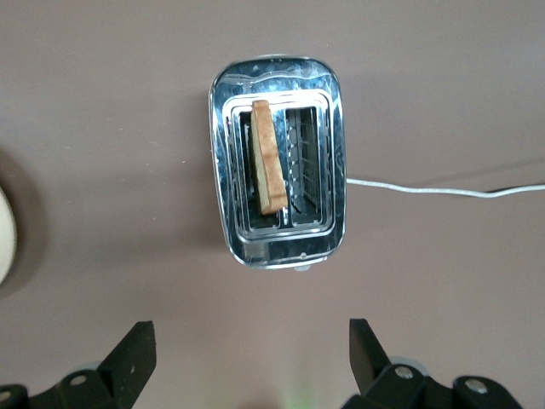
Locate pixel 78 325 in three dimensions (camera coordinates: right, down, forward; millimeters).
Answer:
(-351, 215, 586)

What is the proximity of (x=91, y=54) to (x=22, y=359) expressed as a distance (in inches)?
21.38

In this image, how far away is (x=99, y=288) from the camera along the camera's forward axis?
574 mm

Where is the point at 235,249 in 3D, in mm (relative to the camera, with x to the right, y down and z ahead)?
(-48, 54, 408)

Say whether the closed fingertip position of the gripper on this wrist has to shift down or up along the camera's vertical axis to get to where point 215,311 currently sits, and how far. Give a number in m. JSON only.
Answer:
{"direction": "down", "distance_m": 0.136}

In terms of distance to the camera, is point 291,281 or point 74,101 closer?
point 74,101

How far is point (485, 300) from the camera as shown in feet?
2.197

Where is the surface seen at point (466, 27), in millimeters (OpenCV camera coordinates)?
(315, -293, 536)

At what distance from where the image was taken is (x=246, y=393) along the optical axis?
0.660 metres

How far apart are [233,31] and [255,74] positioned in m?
0.199

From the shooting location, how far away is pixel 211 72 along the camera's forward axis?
20.14 inches

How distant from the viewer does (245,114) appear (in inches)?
14.97

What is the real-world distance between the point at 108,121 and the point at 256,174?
27.4 centimetres

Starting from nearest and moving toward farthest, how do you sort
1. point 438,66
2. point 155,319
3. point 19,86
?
point 19,86, point 438,66, point 155,319

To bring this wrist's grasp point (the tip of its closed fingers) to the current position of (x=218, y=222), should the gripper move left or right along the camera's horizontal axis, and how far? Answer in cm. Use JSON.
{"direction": "left", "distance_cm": 8.6}

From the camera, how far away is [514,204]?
62.5 cm

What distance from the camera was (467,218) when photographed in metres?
0.621

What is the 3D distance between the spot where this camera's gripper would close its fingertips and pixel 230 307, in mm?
470

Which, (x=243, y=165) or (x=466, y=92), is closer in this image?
(x=243, y=165)

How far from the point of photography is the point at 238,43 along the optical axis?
19.90 inches

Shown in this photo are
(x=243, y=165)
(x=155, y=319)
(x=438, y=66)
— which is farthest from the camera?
(x=155, y=319)

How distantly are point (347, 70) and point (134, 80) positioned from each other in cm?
33.4

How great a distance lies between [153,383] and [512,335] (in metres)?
0.748

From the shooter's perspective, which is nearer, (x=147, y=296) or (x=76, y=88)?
(x=76, y=88)

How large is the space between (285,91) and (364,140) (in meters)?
0.250

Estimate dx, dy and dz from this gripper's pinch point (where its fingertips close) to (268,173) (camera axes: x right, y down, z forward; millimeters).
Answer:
(5, -92, 166)

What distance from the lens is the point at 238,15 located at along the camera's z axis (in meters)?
0.496
